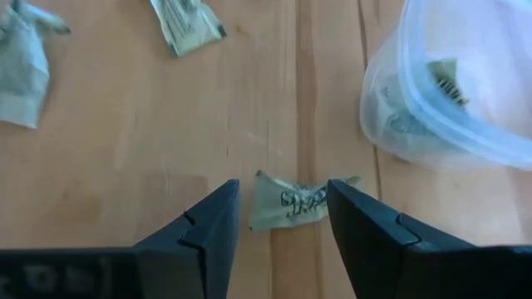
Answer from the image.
Question: Tell me whether the larger container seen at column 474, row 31 is above or below the gripper axis in the wrist view, and how far.
A. 6.6 cm up B. 6.6 cm down
Answer: A

Question: Where is the larger container left-right relative to the gripper fingers, and how far?
A. 13.9 cm to the left B. 13.9 cm to the right
Answer: B

Question: Estimate the gripper-frame move that brings the fingertips to the green packet seen at column 288, row 203.
Answer: 0.0 cm to the left, 0.9 cm down, 0.6 cm forward

Question: The larger container is how far from the camera?
A. 19.3 cm B. 1.9 cm C. 9.0 cm D. 4.1 cm
Answer: A

